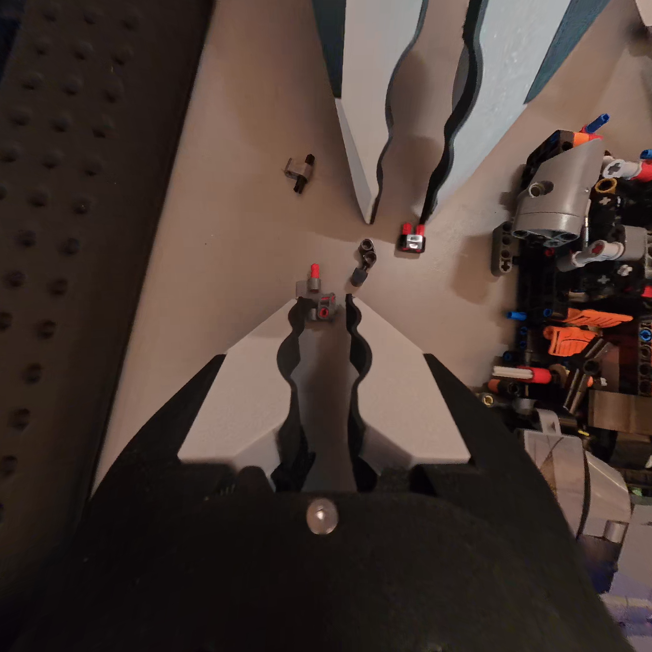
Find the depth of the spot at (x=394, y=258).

0.165 m

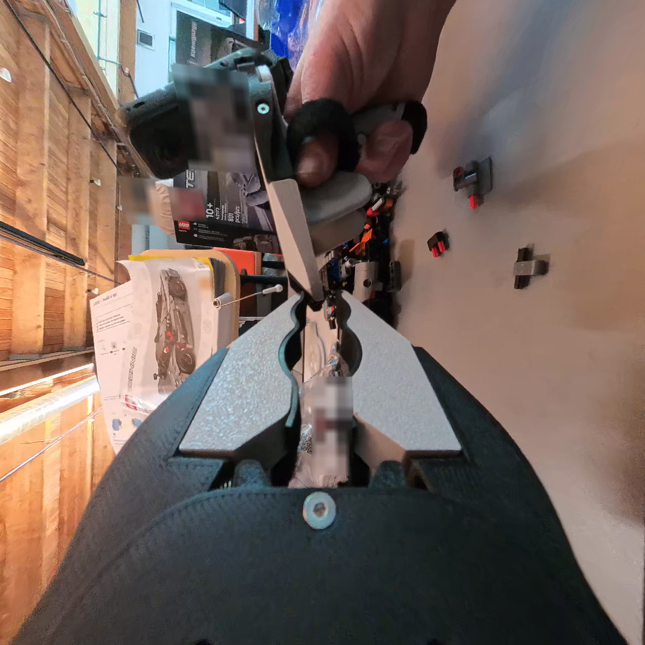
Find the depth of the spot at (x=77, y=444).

4.674 m

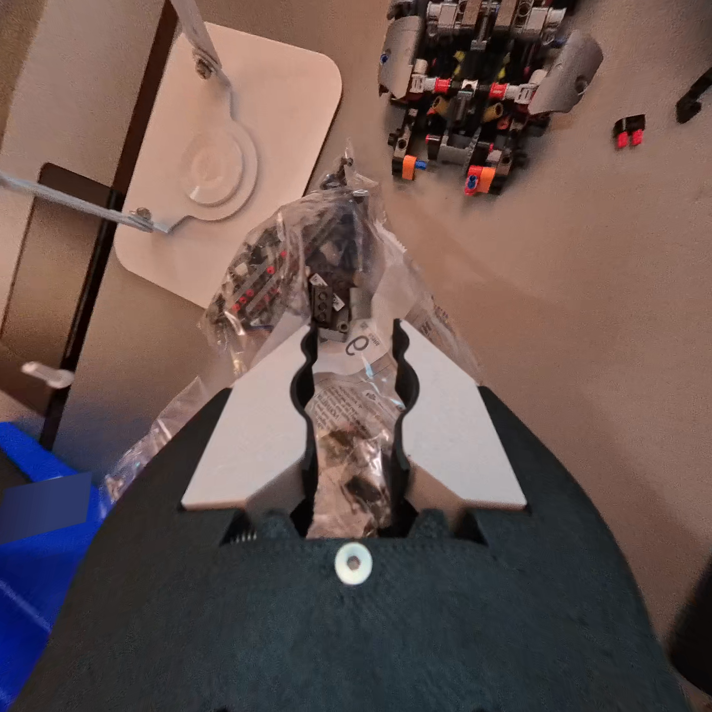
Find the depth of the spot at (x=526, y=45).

0.183 m

